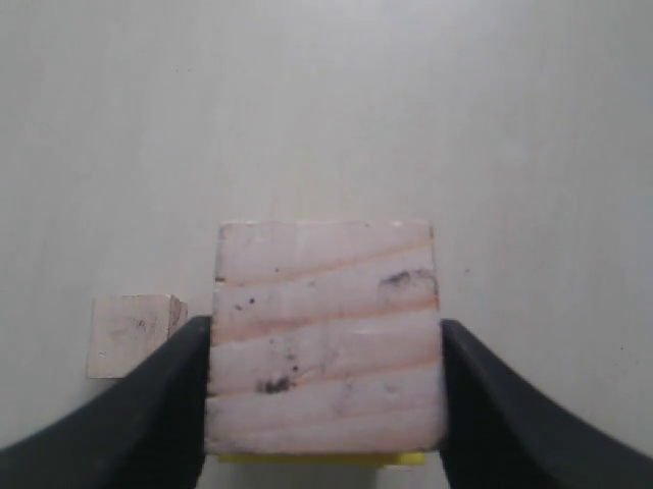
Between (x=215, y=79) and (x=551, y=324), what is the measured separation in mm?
259

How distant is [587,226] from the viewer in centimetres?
31.6

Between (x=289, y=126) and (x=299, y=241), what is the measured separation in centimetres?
22.7

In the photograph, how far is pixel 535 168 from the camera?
0.327 meters

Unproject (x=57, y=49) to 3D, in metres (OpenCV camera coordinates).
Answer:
(-0.175, -0.113, 0.333)

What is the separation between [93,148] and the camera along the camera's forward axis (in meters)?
0.315

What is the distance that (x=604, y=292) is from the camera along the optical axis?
30.5 centimetres

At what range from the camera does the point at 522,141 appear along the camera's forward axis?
332mm

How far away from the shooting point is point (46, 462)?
65 millimetres

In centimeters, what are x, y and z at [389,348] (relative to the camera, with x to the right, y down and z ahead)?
(1.3, 2.6, 10.2)

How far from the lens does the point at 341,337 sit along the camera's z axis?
102 millimetres

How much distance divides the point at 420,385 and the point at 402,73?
27.9 centimetres

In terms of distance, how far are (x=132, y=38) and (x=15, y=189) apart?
0.404 ft

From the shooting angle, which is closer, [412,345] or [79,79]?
[412,345]

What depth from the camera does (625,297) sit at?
0.304m

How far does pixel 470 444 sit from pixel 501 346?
218 millimetres

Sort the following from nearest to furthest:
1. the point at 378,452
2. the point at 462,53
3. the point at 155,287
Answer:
the point at 378,452 → the point at 155,287 → the point at 462,53

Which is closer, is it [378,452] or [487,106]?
[378,452]

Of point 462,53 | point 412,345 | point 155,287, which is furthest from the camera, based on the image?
point 462,53

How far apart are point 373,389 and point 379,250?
33mm

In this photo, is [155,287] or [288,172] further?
[288,172]

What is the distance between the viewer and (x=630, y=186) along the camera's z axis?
1.069ft

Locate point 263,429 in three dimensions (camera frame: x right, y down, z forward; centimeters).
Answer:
(-0.9, 3.0, 7.2)
